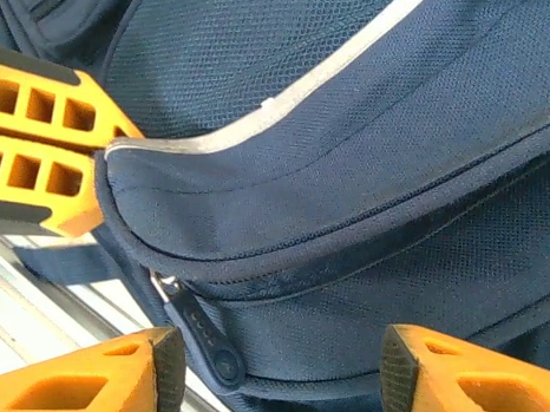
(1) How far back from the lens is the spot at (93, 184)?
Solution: 14.9cm
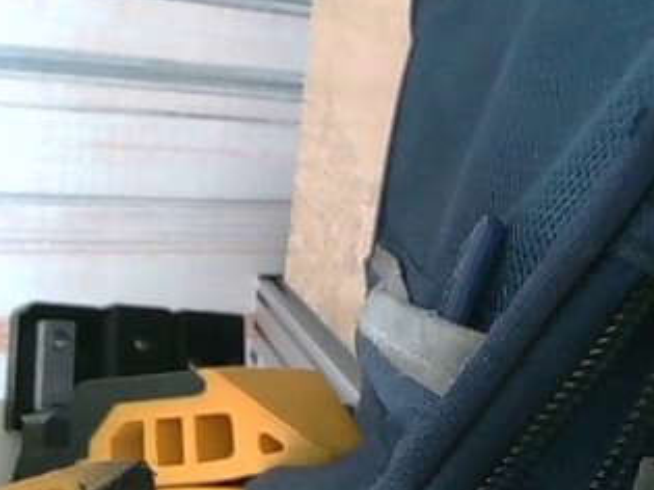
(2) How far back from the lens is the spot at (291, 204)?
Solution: 75.0cm
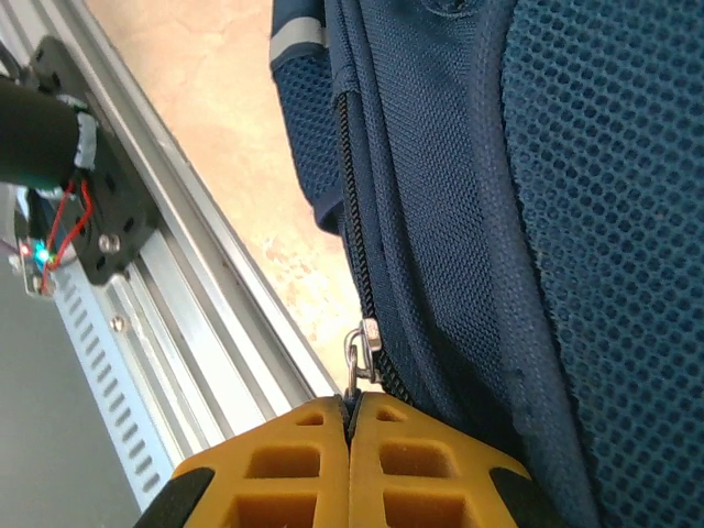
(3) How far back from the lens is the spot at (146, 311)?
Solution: 26.3cm
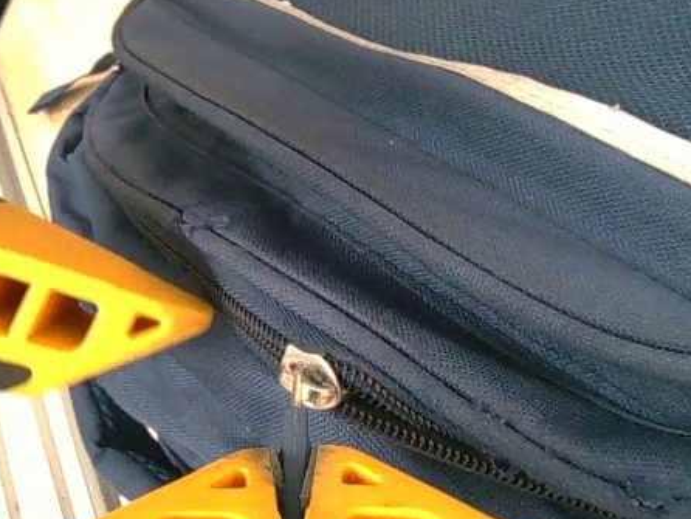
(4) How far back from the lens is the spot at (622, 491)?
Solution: 14.5cm
